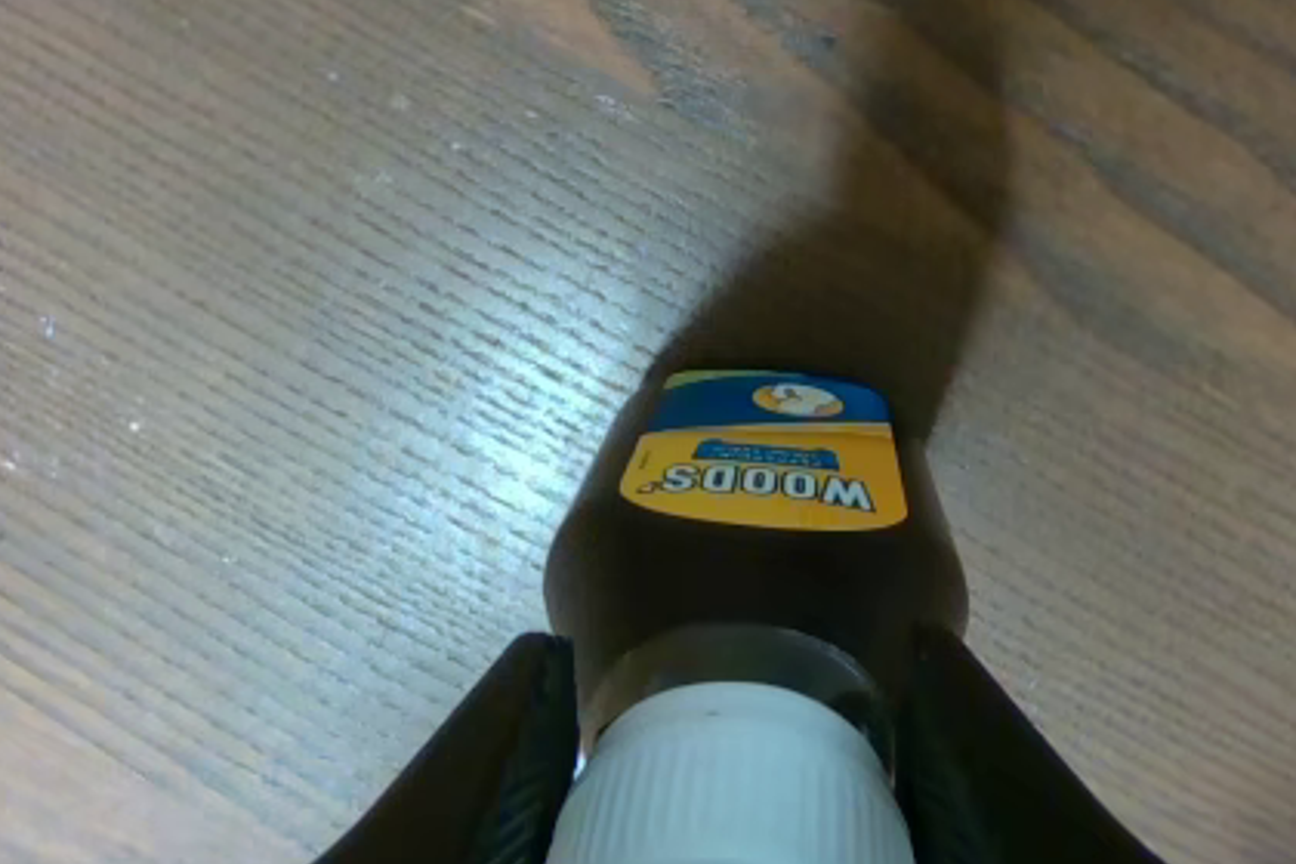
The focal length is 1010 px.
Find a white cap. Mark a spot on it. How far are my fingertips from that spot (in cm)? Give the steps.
Where the fingertips would meet: at (695, 684), depth: about 9.5 cm
White cap: at (735, 785), depth: about 7.4 cm
Forward = object depth - fingertip depth = 7.4 - 9.5 = -2.1 cm
Right of the fingertips: about 0.3 cm
Down from the fingertips: about 0.0 cm
Straight-line distance = sqrt(forward^2 + right^2 + down^2) = sqrt((-2.1)^2 + 0.3^2 + 0.0^2) = 2.1 cm
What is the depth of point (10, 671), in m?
0.211
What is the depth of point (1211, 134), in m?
0.155
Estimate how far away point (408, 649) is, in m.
0.198
